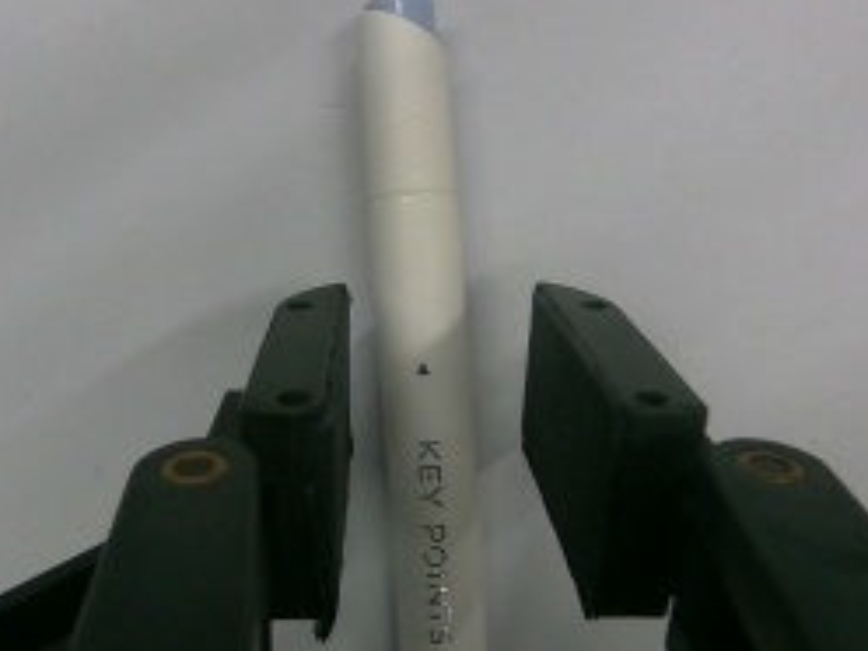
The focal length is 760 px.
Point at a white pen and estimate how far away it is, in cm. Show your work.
Position in the image: (407, 89)
Opposite edges: (384, 400), (468, 395)
Span in pixels = √((468 - 384)² + (400 - 395)²) = 84 px
Actual span ≈ 1.2 cm
Distance = focal length × actual span / span in pixels = 760 × 1.2 / 84 = 10.9 cm
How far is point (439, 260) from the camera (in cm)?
11.1
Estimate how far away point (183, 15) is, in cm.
12.2
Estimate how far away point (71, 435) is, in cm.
12.5
